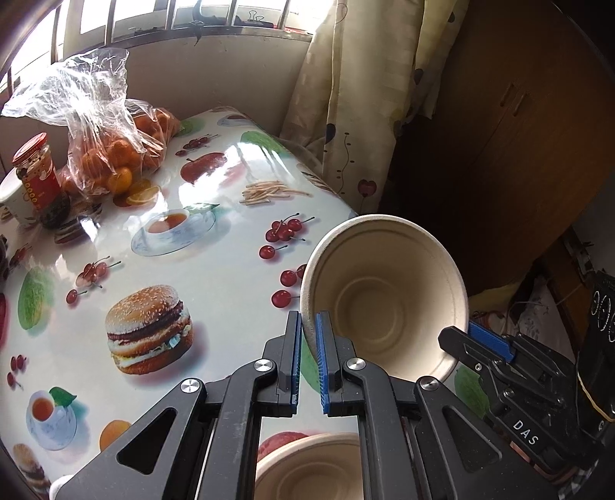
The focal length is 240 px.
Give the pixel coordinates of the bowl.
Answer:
(384, 304)

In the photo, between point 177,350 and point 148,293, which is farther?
point 148,293

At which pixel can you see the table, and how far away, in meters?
[215, 277], 0.228 meters

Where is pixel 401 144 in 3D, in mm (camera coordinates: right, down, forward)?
(371, -442, 792)

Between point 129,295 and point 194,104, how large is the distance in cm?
46.3

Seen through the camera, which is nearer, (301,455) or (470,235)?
(301,455)

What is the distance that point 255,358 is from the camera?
0.635 feet

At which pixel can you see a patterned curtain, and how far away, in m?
(346, 100), 0.375 m

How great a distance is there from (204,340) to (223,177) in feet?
0.76

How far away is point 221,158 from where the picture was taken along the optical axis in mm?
337

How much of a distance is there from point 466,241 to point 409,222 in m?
0.78

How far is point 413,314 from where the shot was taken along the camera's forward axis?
176 millimetres

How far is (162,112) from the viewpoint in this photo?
28.6 cm

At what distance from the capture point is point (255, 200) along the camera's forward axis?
0.30m

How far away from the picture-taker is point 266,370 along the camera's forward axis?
7.7 cm

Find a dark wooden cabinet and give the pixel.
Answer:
[511,127]

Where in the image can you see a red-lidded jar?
(37, 173)

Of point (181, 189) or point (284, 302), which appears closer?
point (284, 302)

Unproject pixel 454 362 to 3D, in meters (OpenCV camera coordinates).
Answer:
(0.103, 0.072, 0.130)

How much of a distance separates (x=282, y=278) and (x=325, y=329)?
5.71 inches

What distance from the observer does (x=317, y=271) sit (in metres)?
0.14

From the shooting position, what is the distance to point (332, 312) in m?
0.17
